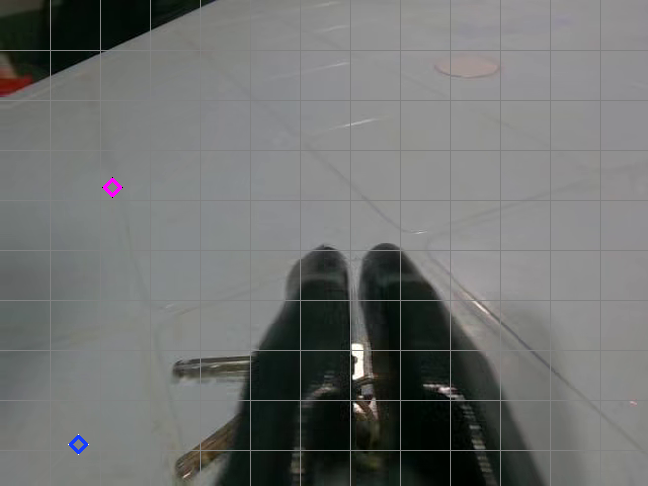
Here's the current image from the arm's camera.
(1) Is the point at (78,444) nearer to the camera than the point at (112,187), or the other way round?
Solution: point at (78,444)
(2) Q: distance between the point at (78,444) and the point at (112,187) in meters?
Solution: 0.152
